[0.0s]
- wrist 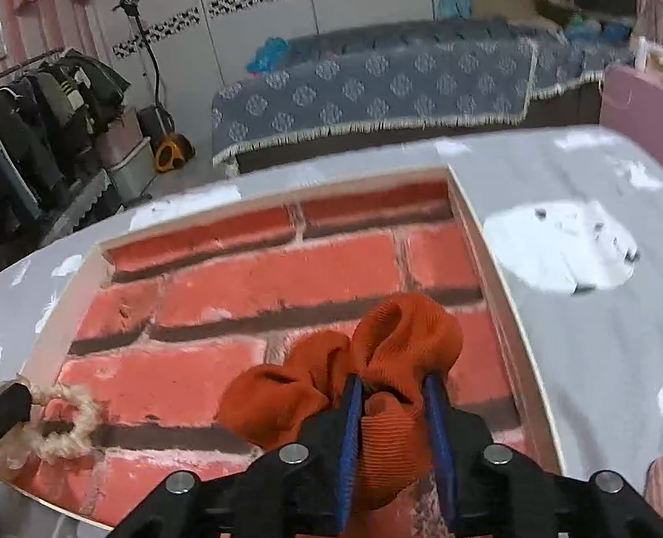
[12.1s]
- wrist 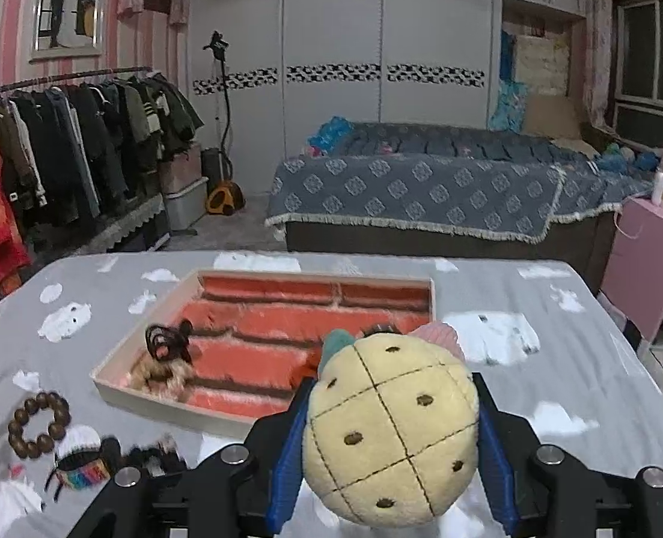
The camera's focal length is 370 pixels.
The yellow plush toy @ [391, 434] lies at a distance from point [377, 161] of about 59.6 inches.
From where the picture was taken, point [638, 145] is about 81.4 inches away.
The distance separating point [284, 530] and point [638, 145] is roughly 128.8 inches.
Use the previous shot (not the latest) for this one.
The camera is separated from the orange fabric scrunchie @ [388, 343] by 4.8 inches.
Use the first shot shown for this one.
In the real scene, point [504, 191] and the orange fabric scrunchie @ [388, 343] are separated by 8.1 inches, point to point.
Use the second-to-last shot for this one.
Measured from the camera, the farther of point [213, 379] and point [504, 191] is point [504, 191].
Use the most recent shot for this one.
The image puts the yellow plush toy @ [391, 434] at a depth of 3.4 inches.
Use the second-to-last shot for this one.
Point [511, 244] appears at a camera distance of 8.7 inches.
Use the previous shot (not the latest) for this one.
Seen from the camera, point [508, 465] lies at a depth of 2.5 inches.
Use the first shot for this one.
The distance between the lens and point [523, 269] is 7.9 inches.
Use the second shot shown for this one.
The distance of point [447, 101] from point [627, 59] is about 71.8 inches.
